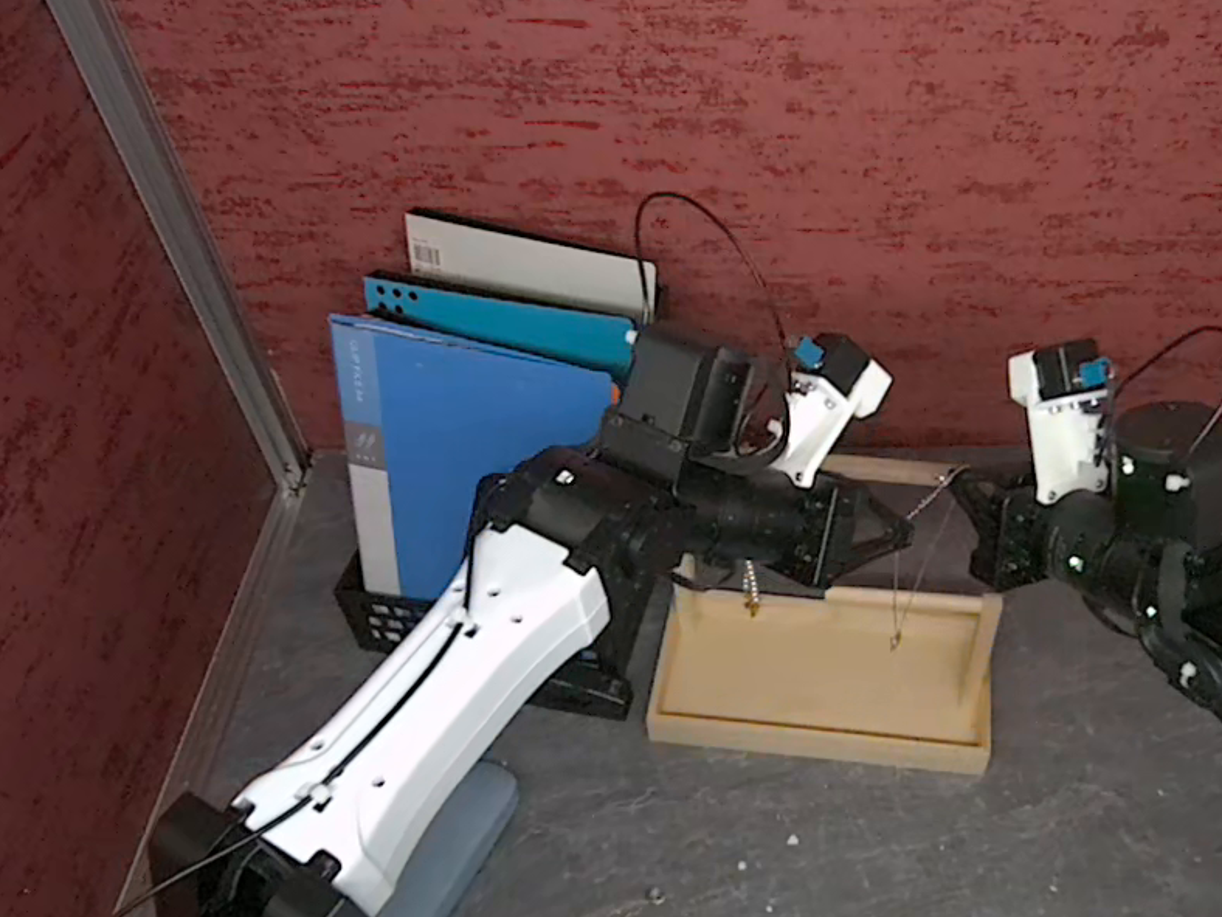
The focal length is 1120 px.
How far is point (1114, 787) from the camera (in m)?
0.99
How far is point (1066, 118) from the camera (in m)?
0.95
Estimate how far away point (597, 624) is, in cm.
55.6
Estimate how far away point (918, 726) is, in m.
1.02
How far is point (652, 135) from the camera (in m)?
0.97
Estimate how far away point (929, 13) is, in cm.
89.0
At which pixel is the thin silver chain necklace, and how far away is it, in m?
(900, 602), 0.934 m
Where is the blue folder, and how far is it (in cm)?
(419, 407), 90.1 cm
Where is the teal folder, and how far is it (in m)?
(600, 340), 0.934 m
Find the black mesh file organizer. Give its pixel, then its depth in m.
(593, 683), 1.025 m
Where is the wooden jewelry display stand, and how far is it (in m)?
(898, 678), 1.045 m
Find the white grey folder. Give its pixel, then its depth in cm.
(484, 258), 100.8 cm
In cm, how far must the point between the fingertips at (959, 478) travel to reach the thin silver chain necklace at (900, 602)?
19.3
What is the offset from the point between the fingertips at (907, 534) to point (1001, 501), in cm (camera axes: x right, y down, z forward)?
4.5, -1.7, -8.2
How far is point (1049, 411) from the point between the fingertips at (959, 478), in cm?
11.0
